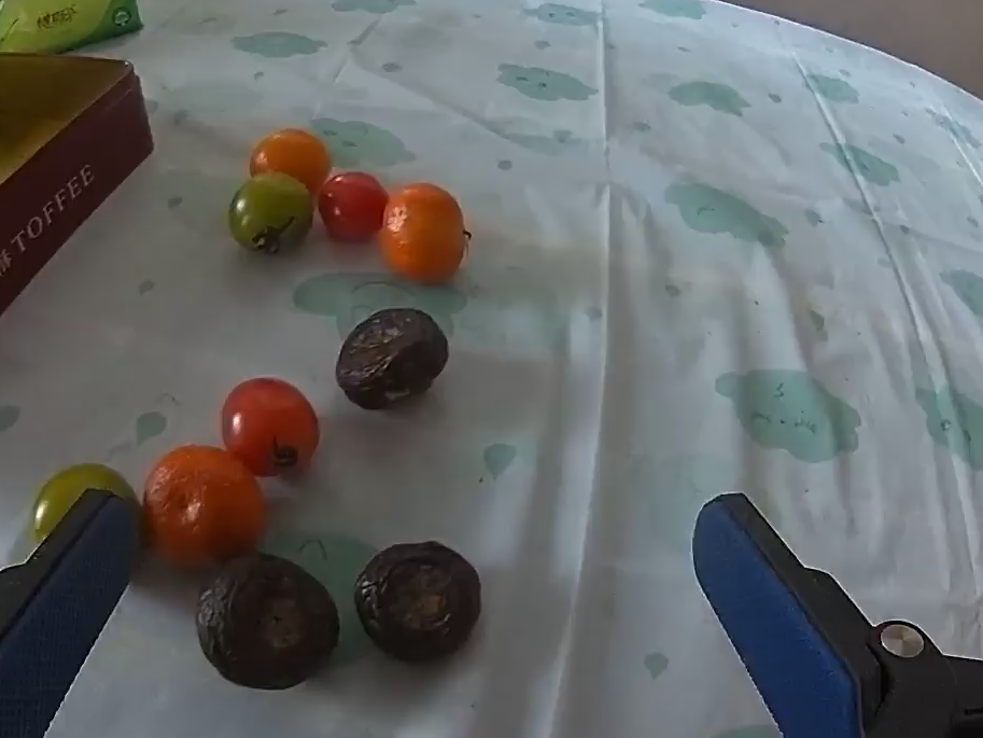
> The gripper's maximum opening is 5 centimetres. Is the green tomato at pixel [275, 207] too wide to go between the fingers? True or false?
False
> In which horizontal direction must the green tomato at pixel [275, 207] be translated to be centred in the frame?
Right
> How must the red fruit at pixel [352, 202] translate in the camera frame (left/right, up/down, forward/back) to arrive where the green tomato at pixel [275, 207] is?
3.1 centimetres to the left, 0.4 centimetres down, 1.4 centimetres back
